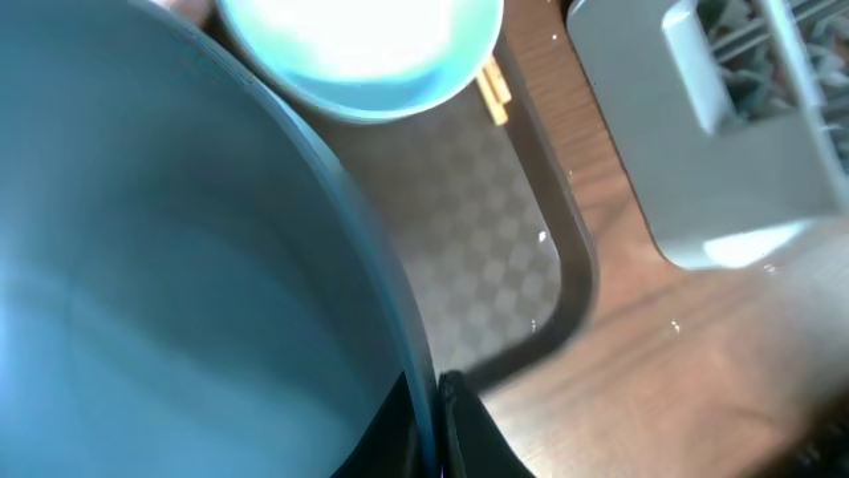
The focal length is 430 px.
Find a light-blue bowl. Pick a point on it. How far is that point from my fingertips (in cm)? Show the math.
Where the fingertips would meet: pixel (423, 392), depth ≈ 9.5 cm
Light-blue bowl: pixel (364, 85), depth ≈ 22.4 cm
Ahead = object depth − fingertip depth = 22.4 − 9.5 = 12.9 cm
Right of the fingertips ≈ -3.2 cm
Down from the fingertips ≈ -11.4 cm
Distance = √(ahead² + right² + down²) = √(12.9² + (-3.2)² + (-11.4)²) = 17.5 cm
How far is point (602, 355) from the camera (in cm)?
24.6
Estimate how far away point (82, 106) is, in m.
0.12
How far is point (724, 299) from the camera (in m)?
0.27
